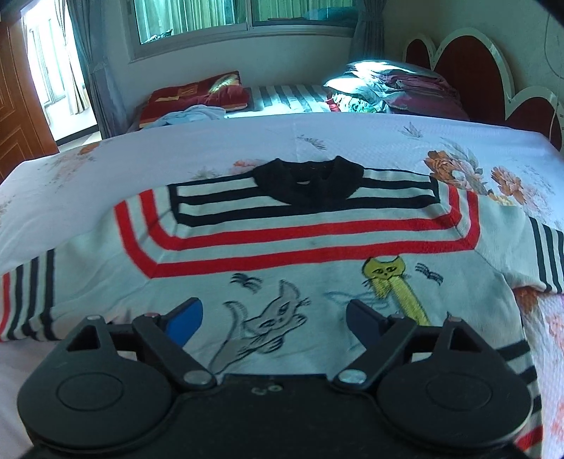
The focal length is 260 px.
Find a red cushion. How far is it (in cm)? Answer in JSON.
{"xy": [224, 91], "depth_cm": 126.2}
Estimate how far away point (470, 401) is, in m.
0.041
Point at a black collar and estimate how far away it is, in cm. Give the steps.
Pixel: (310, 184)
Edge pixels: (257, 185), (361, 180)
Apparent span = sqrt((361 - 257)^2 + (185 - 180)^2) = 104 px
Real span: about 14.8 cm
Depth = focal length * real span / apparent span = 260 * 14.8 / 104 = 37.0 cm
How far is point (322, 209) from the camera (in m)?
0.318
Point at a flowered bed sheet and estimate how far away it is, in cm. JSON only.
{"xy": [55, 198], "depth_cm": 37.3}
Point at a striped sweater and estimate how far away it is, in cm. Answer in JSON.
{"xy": [275, 246], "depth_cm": 28.3}
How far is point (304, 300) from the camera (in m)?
0.237
